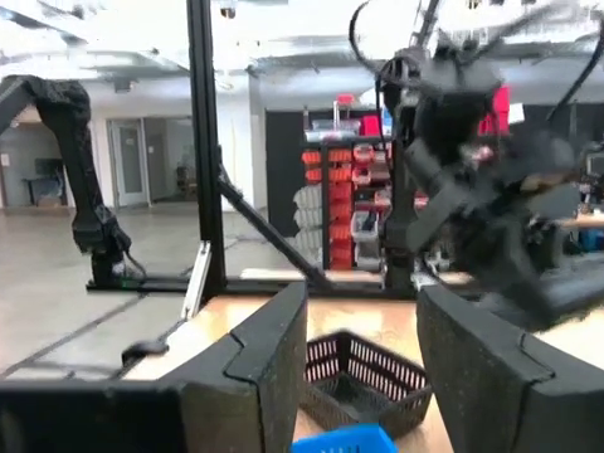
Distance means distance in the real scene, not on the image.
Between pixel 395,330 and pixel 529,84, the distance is 15.0 feet.
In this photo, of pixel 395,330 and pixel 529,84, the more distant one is pixel 529,84.
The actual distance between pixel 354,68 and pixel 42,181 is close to 12.4 feet.
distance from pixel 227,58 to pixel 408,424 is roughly 15.5 feet
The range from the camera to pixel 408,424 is 1.2 feet.
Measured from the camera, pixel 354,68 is 15.0 feet away.
